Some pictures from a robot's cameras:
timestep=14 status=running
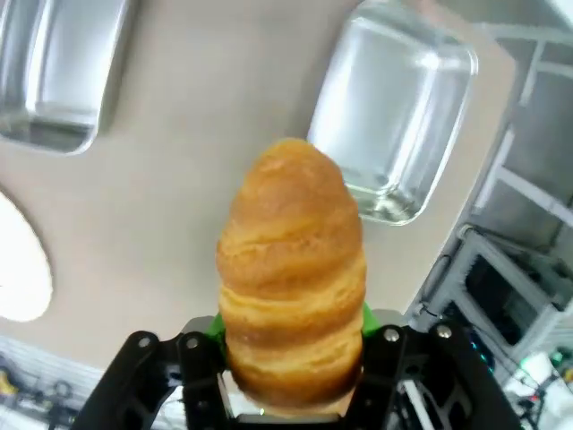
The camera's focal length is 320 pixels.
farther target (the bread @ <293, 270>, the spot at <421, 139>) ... spot at <421, 139>
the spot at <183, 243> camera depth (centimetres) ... 33.5
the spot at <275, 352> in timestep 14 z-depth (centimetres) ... 9.2
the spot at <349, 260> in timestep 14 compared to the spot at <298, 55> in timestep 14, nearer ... spot at <349, 260> in timestep 14
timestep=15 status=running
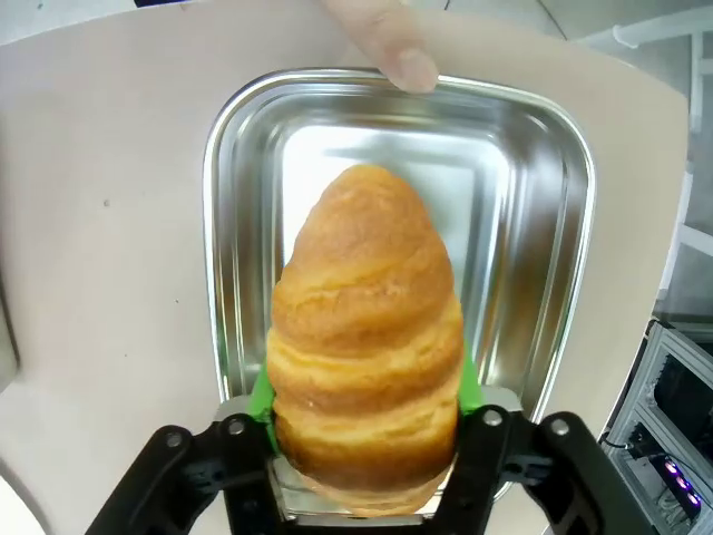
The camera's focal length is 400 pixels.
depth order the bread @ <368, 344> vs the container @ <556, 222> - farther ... container
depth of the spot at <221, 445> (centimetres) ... 9.4
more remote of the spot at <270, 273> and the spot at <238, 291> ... spot at <270, 273>
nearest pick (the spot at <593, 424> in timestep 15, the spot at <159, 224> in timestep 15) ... spot at <159, 224> in timestep 15
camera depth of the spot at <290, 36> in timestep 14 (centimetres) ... 25.2
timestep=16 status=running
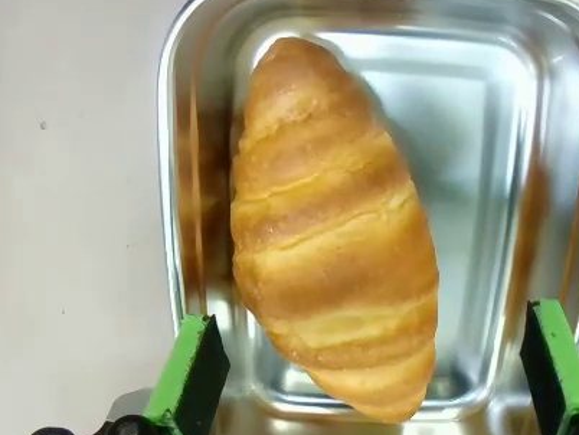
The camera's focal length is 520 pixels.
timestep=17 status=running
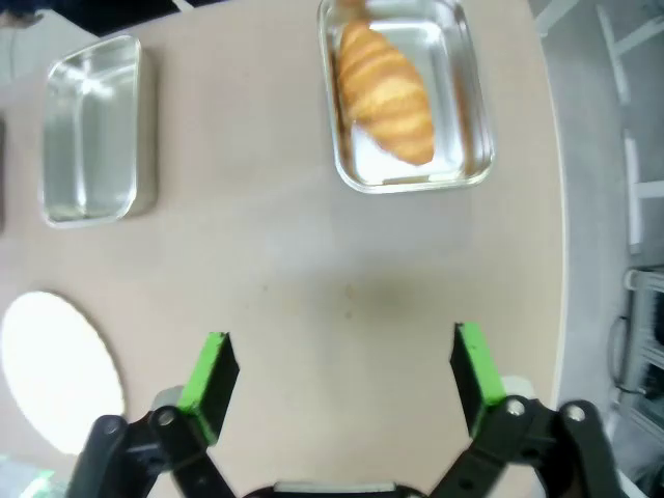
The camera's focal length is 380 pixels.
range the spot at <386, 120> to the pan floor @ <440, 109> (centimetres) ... 7.7
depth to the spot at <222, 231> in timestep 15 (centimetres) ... 12.2
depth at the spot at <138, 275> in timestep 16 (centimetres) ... 21.2
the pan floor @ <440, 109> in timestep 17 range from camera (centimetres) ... 31.7
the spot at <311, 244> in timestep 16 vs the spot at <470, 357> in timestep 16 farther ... spot at <470, 357> in timestep 16
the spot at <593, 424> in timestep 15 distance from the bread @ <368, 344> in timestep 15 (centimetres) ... 21.2
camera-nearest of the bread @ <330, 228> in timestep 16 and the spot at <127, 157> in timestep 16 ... bread @ <330, 228> in timestep 16
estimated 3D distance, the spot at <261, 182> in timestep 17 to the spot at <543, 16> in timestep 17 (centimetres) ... 79.4
